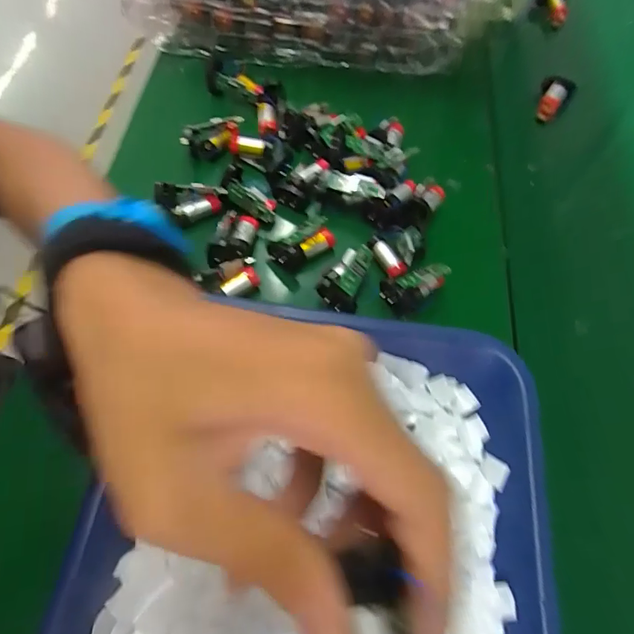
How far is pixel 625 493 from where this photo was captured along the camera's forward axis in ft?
1.670

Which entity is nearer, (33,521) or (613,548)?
(33,521)

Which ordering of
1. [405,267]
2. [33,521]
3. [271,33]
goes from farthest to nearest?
1. [271,33]
2. [33,521]
3. [405,267]

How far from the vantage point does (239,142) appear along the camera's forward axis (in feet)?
1.214

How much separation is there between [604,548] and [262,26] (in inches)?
26.05

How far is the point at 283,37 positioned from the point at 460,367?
35.4 centimetres

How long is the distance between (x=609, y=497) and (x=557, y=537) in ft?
0.256

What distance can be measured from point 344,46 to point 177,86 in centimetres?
18.5

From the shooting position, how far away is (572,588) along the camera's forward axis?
1.558 ft

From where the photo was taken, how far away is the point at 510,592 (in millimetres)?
237

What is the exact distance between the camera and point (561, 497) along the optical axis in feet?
1.744

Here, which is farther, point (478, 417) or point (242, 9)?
point (242, 9)

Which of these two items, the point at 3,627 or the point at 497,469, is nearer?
the point at 497,469

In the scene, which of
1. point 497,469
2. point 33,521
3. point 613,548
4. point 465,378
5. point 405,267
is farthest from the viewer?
point 613,548

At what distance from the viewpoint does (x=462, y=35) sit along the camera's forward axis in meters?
0.405

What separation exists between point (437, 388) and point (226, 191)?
0.703 ft

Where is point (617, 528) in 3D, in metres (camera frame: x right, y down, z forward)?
(0.348, 0.246, 0.498)

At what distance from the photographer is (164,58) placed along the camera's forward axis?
0.432 meters

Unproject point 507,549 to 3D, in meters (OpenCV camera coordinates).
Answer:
(0.111, 0.135, 0.250)

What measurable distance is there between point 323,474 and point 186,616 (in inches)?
5.51

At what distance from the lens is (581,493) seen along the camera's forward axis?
0.525 meters

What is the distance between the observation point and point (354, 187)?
1.151 ft

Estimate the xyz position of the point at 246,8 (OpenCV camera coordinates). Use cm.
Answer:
(-6.4, -27.9, 39.6)
